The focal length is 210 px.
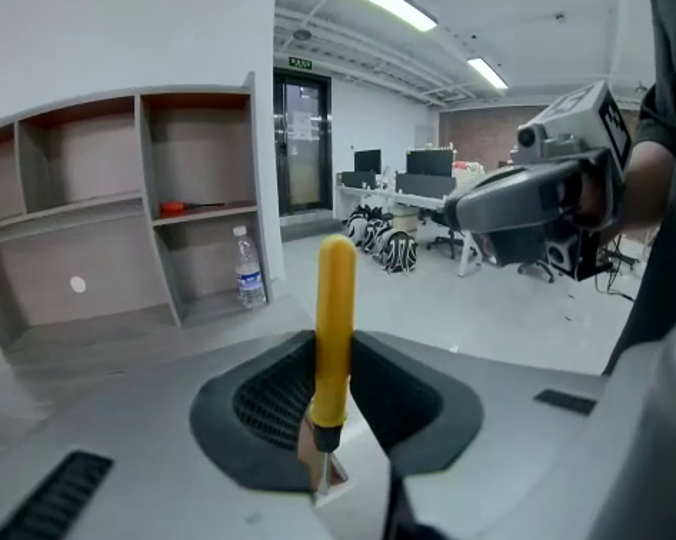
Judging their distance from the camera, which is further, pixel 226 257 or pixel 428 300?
pixel 428 300

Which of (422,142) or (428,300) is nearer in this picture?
(428,300)

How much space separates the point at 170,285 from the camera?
461 mm

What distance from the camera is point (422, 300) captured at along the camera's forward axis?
6.311ft

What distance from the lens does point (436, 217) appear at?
2.847 meters

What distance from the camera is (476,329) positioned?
154.7 centimetres

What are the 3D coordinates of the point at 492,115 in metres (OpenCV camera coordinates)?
(3.523, -3.291, 3.421)

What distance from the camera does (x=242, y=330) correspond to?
50.5cm

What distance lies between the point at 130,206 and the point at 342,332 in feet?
2.073

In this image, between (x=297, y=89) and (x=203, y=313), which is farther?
(x=297, y=89)

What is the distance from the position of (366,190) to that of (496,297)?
225.8 centimetres

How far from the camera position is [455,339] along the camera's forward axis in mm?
1482

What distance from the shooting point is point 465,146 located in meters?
4.228

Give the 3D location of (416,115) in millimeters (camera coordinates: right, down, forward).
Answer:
(1912, -3585, 4091)

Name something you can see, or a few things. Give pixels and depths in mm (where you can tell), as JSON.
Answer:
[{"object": "water bottle", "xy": [249, 269]}, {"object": "shelf", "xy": [106, 203]}, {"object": "screwdriver", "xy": [333, 325], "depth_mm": 104}]

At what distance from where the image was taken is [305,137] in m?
3.155

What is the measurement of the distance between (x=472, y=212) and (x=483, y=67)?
3.714 metres

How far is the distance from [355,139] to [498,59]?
2.898m
